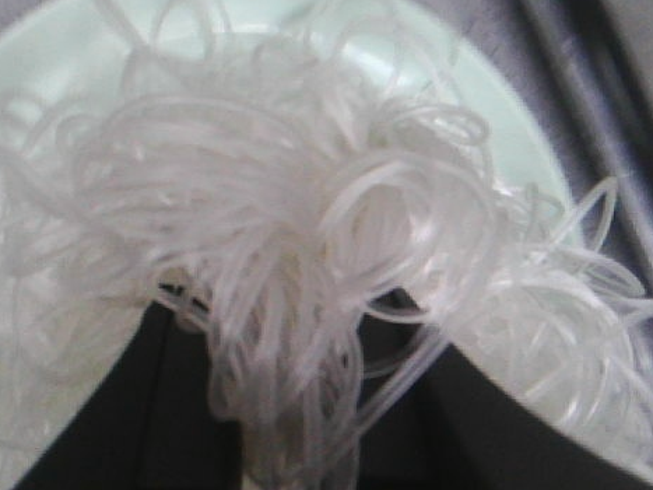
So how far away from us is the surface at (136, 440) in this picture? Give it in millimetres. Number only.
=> 78
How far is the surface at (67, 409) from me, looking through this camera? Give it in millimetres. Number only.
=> 138
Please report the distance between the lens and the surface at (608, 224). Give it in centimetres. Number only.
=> 20.9
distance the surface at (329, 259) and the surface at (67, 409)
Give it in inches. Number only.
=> 2.5
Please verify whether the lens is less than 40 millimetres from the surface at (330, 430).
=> no
